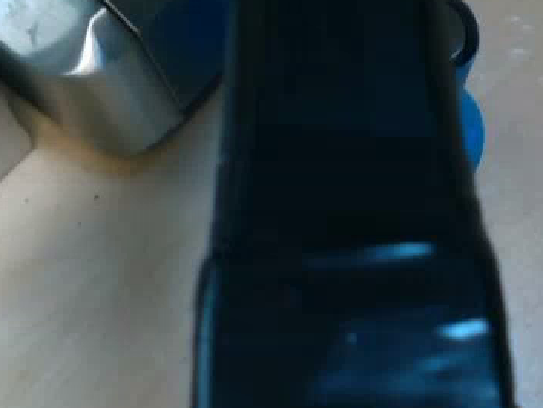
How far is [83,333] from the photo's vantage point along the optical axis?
0.861 ft

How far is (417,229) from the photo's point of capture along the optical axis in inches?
3.21

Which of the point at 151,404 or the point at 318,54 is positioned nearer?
the point at 318,54

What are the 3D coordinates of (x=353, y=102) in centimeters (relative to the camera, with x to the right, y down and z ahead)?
(0.8, -1.0, 8.9)

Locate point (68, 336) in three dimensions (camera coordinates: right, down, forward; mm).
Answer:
(-57, 37, 262)

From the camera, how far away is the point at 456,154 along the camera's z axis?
0.283ft

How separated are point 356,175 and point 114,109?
170 mm

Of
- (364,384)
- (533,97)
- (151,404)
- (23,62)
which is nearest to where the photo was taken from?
(364,384)

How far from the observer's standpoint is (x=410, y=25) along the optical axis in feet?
0.30

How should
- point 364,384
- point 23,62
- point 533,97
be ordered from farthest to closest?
1. point 533,97
2. point 23,62
3. point 364,384

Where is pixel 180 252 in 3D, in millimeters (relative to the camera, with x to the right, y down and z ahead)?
(-26, 14, 270)

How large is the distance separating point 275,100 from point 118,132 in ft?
0.56

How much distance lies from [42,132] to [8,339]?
6.3 cm

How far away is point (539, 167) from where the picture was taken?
27.6 centimetres

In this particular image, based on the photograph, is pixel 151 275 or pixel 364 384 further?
pixel 151 275

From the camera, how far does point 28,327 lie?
10.37 inches

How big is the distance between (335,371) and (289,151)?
22mm

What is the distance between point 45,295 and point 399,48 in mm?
196

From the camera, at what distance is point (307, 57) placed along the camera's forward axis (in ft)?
0.30

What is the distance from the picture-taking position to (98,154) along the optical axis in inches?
11.06

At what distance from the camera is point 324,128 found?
88mm

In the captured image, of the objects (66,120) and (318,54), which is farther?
(66,120)
